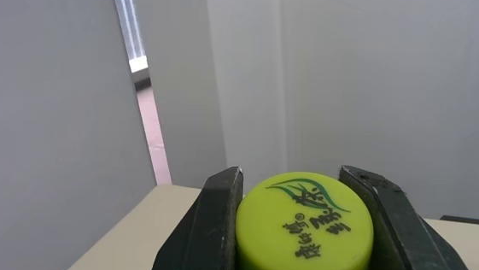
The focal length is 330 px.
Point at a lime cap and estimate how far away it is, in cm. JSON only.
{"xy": [305, 233], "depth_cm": 7.0}
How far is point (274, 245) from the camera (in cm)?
6.8
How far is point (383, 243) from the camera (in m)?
0.07
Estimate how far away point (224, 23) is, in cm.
80.3
